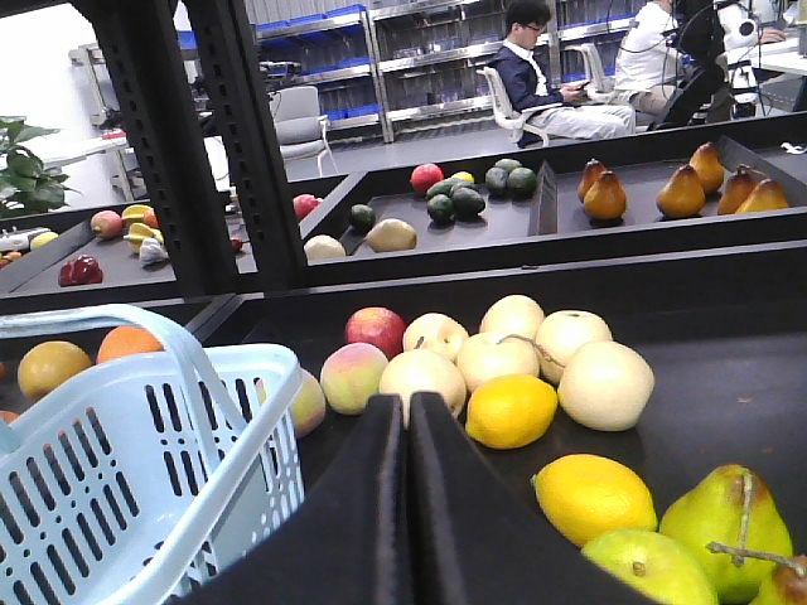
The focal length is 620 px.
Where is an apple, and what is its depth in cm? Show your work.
Location: (564, 330)
Endpoints: (539, 360), (595, 313)
Apparent size = √((595 - 539)² + (360 - 313)²) = 73 px
True size ≈ 7.9 cm
Depth = focal length · true size / apparent size = 620 · 7.9 / 73 = 67.1 cm
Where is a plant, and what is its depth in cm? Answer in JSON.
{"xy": [32, 189], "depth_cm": 259.9}
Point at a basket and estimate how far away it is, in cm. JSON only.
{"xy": [149, 472], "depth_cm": 54.3}
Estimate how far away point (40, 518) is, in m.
0.448
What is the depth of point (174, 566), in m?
0.300
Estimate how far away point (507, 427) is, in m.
0.550
